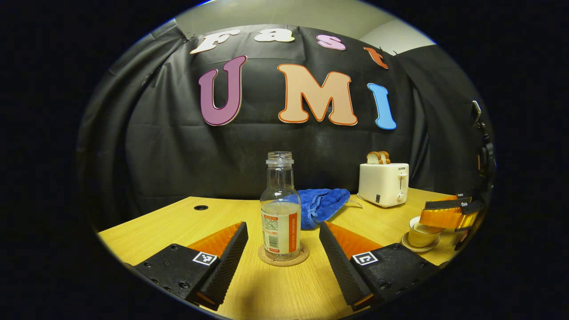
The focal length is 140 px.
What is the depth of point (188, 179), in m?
0.49
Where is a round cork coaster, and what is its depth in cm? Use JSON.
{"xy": [303, 254], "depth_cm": 19.6}
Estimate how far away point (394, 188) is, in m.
0.33
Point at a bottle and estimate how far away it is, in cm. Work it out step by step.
Location: (279, 197)
Edge pixels: (260, 206), (300, 206)
Span in the image = 300 − 260 = 40 px
Real span ≈ 5.3 cm
Depth = focal length × real span / span in the image = 140 × 5.3 / 40 = 18.6 cm
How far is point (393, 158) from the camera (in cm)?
54.4
